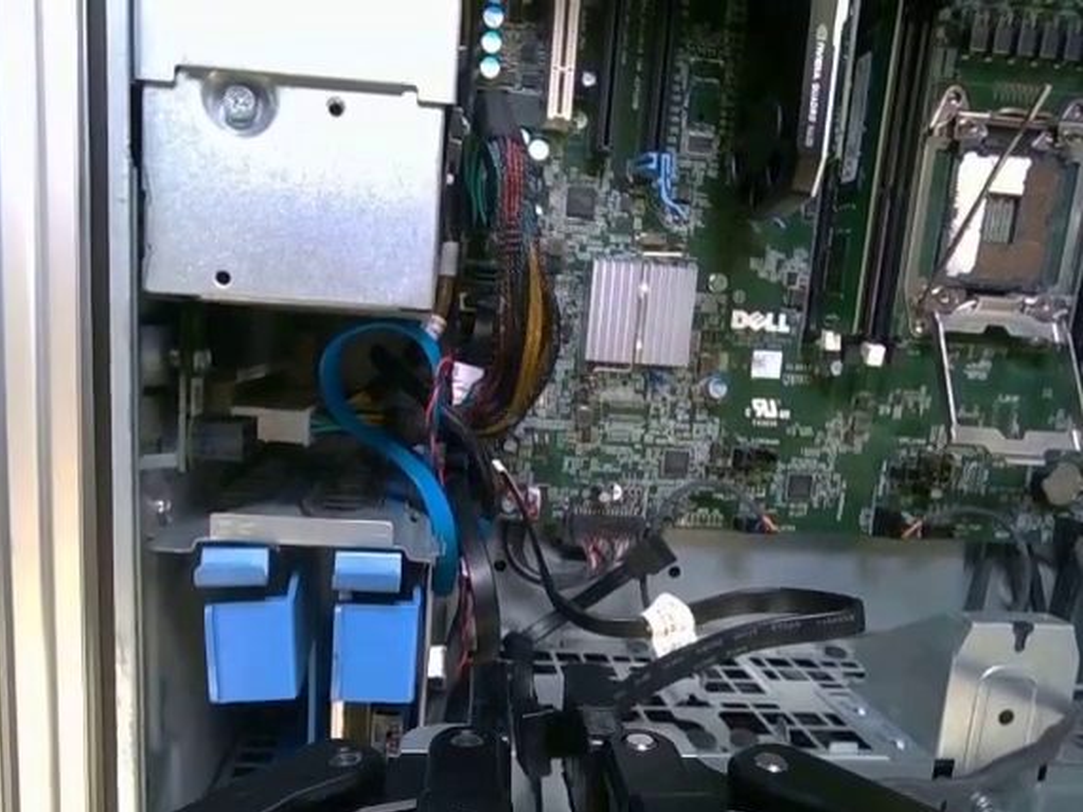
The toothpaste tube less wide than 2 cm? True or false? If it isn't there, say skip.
skip
